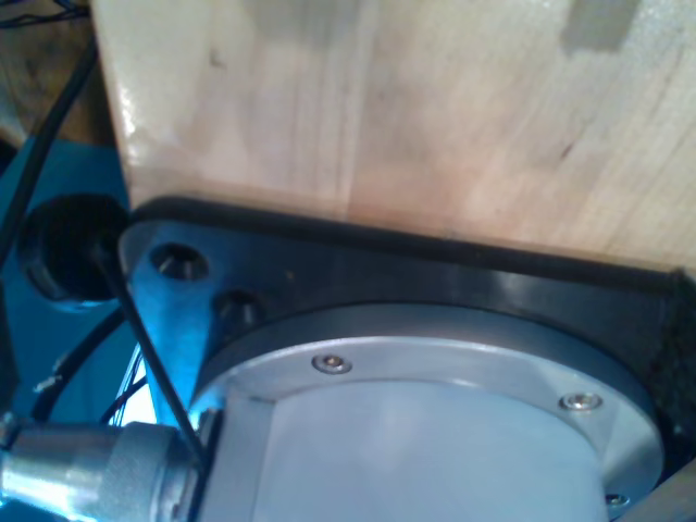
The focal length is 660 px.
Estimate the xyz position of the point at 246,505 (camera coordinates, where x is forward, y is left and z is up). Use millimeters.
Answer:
(155, 23, -56)

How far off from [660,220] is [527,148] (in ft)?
0.101

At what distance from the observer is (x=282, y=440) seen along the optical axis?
0.145 m

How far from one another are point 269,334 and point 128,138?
52mm

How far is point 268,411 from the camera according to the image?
0.148 m

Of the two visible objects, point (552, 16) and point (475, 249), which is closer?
point (552, 16)

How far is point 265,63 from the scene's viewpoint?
0.103 meters

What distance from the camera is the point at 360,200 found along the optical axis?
0.124m

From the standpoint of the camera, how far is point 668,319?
133 millimetres

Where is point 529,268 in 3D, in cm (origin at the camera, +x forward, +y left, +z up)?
(12.9, -3.6, -0.1)

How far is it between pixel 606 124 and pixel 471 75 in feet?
0.077

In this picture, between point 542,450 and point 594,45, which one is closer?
point 594,45

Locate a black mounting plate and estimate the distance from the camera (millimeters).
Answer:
(457,272), 129 millimeters

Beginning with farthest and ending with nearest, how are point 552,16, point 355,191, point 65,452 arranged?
point 65,452 → point 355,191 → point 552,16

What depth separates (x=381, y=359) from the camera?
0.459 ft

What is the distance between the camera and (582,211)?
0.121 meters

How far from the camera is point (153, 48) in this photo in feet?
0.341

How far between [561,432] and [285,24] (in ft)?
0.337

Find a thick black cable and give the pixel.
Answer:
[147,337]
